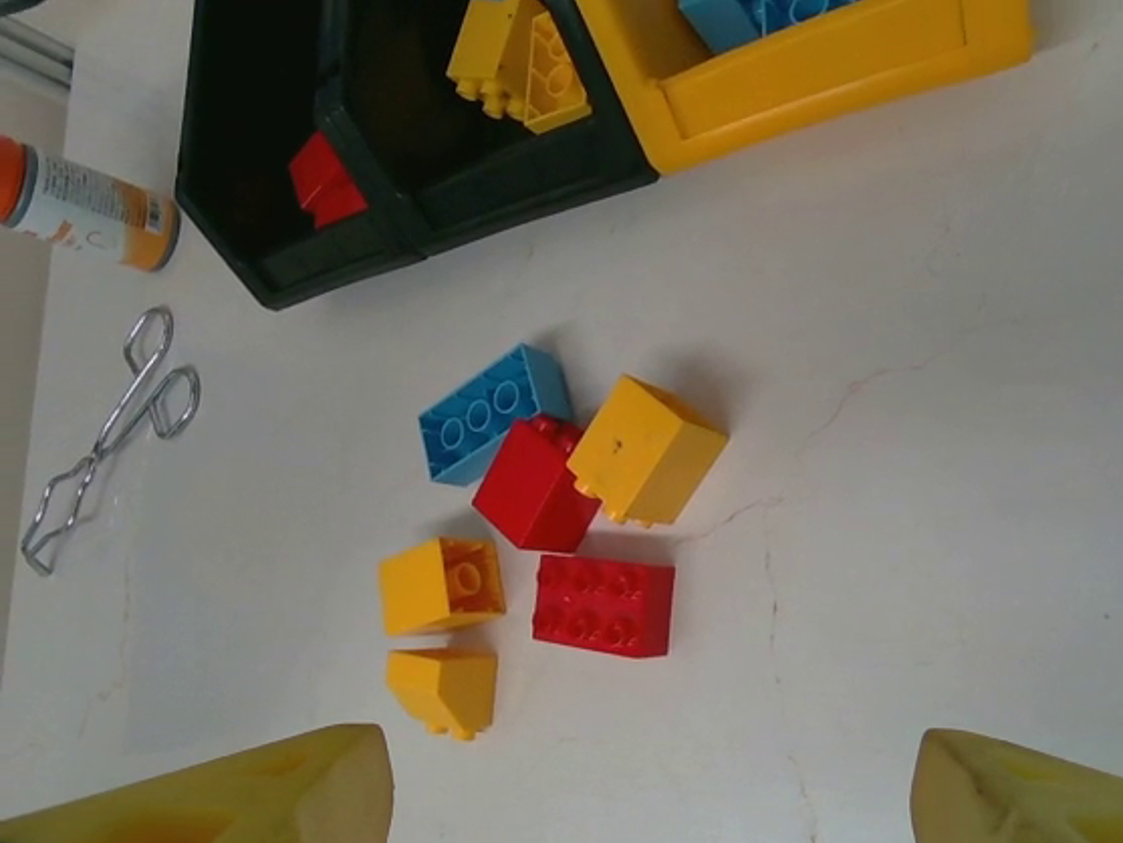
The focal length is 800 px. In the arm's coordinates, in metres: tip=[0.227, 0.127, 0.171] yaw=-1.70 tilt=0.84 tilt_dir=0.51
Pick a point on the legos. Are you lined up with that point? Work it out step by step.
Legos: pixel (605, 599)
Spot straight below the gripper: (959, 681)
Offset right in the picture ≈ -0.112 m
Offset up in the picture ≈ 0.023 m
Picture right, in the arm's axes = (cos(yaw), sin(yaw)) = (cos(-1.70), sin(-1.70)) = (-0.129, -0.992)
Picture up, in the arm's axes = (-sin(yaw), cos(yaw)) = (0.992, -0.129)
Move = offset right × picture right + offset up × picture up = -0.112 × (-0.129, -0.992) + 0.023 × (0.992, -0.129) = (0.037, 0.108) m
Goal = tip + move = (0.227, 0.127) + (0.037, 0.108) = (0.264, 0.235) m
Length of the move = √(0.037² + 0.108²) = 0.114 m
Lined up (within 0.02 m)? 0.114 ≥ 0.02, so no
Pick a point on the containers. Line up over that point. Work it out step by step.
Containers: pixel (807, 81)
Spot straight below the gripper: (959, 681)
Offset right in the picture ≈ -0.025 m
Offset up in the picture ≈ 0.176 m
Picture right, in the arm's axes = (cos(yaw), sin(yaw)) = (cos(-1.70), sin(-1.70)) = (-0.129, -0.992)
Picture up, in the arm's axes = (-sin(yaw), cos(yaw)) = (0.992, -0.129)
Move = offset right × picture right + offset up × picture up = -0.025 × (-0.129, -0.992) + 0.176 × (0.992, -0.129) = (0.178, 0.002) m
Goal = tip + move = (0.227, 0.127) + (0.178, 0.002) = (0.405, 0.129) m
Length of the move = √(0.178² + 0.002²) = 0.178 m
Lined up to begin with (within 0.02 m)? 0.178 ≥ 0.02, so no
